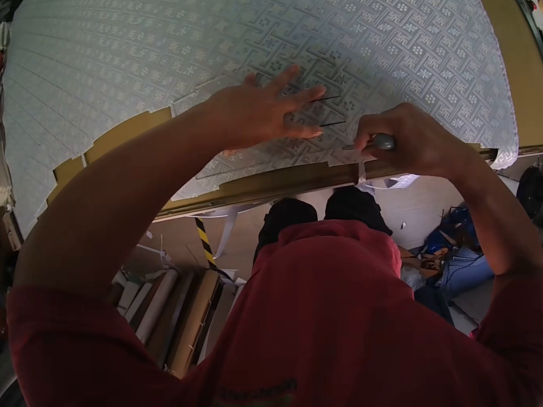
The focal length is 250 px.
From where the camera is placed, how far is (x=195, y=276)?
1.53 metres

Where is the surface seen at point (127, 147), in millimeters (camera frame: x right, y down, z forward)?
(-110, -43, 161)

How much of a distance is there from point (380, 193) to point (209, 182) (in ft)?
3.49

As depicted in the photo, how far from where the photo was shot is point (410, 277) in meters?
1.26

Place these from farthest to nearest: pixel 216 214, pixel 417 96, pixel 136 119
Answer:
pixel 216 214, pixel 136 119, pixel 417 96

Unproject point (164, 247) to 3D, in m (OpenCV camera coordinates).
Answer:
(-0.764, 0.308, 1.605)

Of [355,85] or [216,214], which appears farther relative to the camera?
[216,214]

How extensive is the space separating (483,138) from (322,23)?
33.1 centimetres

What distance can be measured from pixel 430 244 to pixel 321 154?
1.26 m

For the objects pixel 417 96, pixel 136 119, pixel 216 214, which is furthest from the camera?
pixel 216 214

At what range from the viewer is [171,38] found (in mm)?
337

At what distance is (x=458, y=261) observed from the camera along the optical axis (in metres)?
1.02

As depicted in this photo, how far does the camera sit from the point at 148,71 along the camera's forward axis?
362mm

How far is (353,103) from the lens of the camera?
1.076ft

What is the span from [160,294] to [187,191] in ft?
4.32

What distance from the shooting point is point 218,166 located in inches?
15.34

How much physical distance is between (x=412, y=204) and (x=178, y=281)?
1551 mm

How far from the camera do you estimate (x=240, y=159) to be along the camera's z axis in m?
0.38

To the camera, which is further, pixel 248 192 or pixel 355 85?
pixel 248 192

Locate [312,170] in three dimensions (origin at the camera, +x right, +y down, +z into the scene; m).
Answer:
(0.063, -0.051, 0.373)

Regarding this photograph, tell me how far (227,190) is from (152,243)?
1467mm

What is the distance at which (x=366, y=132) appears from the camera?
0.25 m

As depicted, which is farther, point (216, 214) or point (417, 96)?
point (216, 214)
